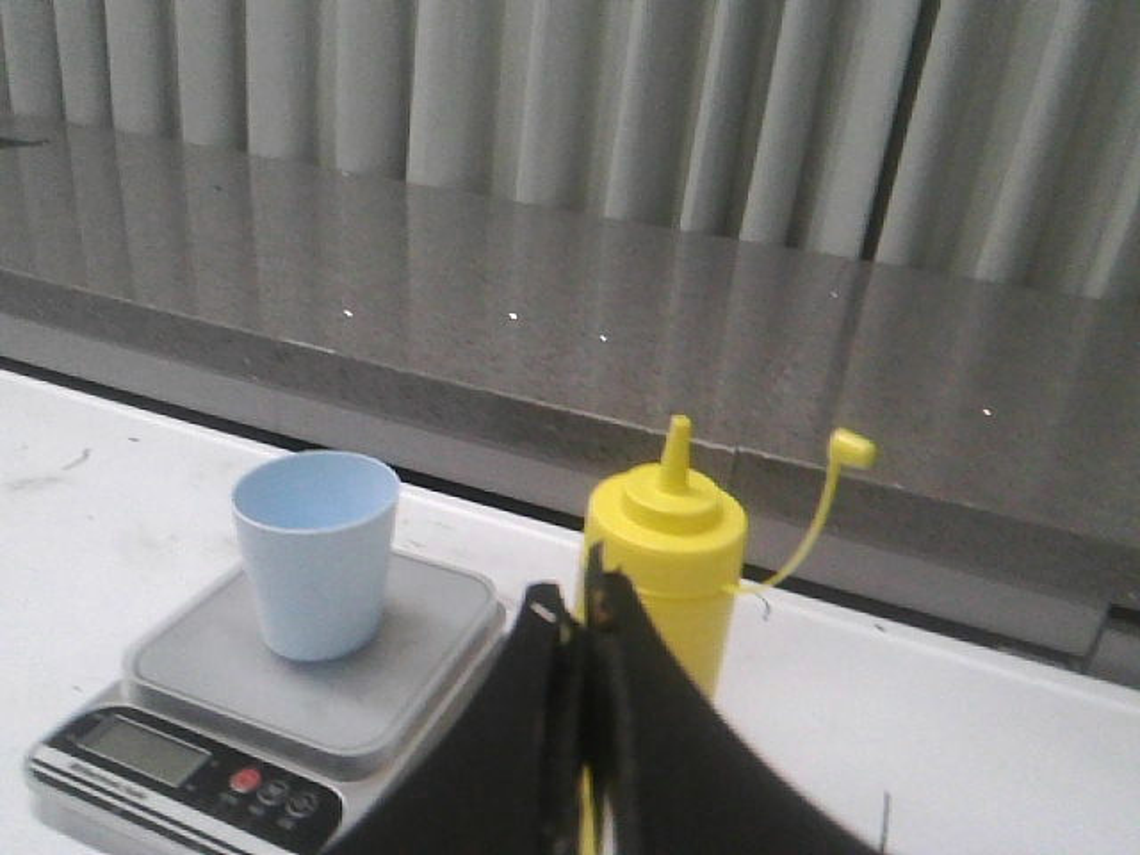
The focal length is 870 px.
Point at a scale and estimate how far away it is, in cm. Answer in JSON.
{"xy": [269, 713], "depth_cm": 39.5}
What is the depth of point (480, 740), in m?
0.077
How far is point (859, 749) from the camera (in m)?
0.458
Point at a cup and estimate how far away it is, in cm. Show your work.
Position in the image: (317, 549)
Opposite edges: (316, 451), (316, 661)
Span in the image = 661 - 451 = 210 px
True span ≈ 10.1 cm
Depth = focal length * true span / span in the image = 870 * 10.1 / 210 = 41.8 cm
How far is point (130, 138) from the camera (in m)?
1.418
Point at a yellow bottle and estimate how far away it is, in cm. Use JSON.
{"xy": [672, 567], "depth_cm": 31.2}
